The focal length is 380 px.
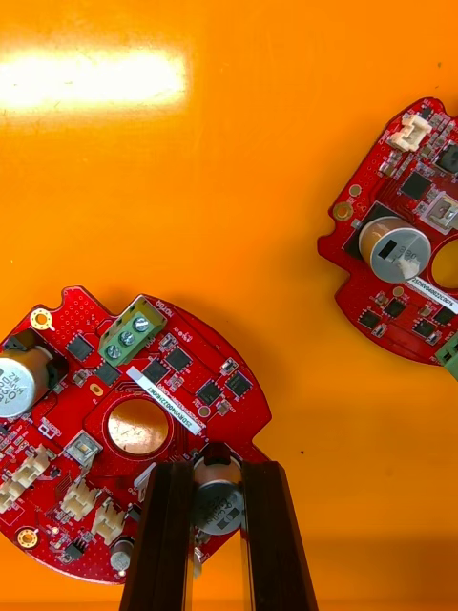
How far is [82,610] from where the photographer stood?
0.173m

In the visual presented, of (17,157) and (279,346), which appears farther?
(279,346)

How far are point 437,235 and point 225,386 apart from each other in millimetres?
78

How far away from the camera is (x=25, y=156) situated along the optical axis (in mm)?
111

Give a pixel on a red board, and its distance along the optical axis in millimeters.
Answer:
(192, 382), 107 millimeters

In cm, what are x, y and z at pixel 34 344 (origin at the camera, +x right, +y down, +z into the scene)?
(-5.0, 1.3, 10.0)

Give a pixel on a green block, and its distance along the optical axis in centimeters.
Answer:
(126,337), 9.8 centimeters

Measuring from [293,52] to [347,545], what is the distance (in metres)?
0.192

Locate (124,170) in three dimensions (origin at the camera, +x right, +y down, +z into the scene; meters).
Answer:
(-0.029, -0.038, 0.113)

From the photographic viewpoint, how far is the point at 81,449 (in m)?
0.108

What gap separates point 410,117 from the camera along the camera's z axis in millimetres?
96

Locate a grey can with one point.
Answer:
(218, 504)

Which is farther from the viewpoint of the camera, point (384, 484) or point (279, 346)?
point (384, 484)

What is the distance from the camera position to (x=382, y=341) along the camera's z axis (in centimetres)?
13.0

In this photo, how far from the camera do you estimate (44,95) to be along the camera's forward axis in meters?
0.106

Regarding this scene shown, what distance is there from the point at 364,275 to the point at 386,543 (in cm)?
12.8

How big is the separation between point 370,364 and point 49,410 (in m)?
0.107

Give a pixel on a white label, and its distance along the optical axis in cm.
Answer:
(164, 399), 10.7 cm

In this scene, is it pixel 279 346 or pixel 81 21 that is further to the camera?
pixel 279 346

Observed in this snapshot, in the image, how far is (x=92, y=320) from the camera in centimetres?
10.3

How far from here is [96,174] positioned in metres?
0.113
